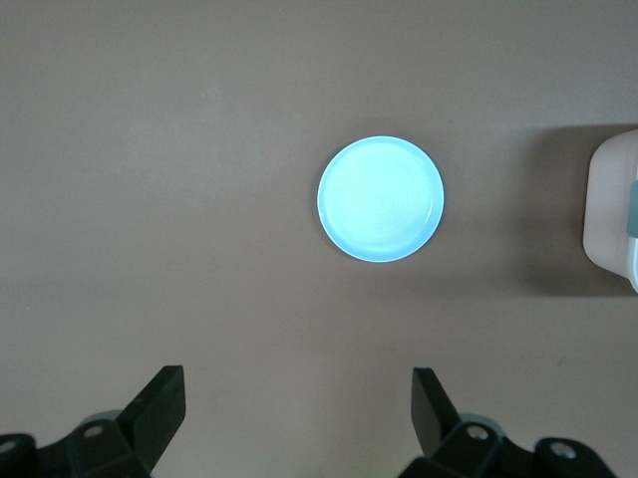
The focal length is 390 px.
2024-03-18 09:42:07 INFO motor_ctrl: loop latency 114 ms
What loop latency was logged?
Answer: 114 ms
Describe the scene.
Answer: A bright, light blue round plate sits on a plain greyish surface. A white object with rounded corners and a blue-grey part is cut off at the right edge, casting a dark shadow to its left. Two black gripper fingers reach in from the bottom.
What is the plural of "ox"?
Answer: Oxen
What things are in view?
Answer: A round light blue plate, part of a white container-like object, and two black gripper fingers on a plain surface.
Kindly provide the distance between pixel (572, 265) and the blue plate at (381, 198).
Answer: Roughly 31.3 cm.
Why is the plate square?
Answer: The plate isn't square; it's round.
